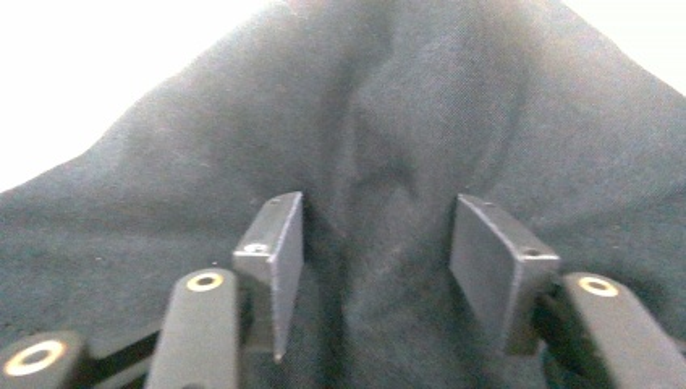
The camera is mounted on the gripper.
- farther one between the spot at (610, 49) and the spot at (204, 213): spot at (610, 49)
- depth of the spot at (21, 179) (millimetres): 111
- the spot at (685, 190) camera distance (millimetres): 106
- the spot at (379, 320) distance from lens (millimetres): 91
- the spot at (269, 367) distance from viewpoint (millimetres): 88
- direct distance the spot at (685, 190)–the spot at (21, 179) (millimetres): 206
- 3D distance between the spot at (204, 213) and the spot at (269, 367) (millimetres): 44
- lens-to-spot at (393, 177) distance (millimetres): 105
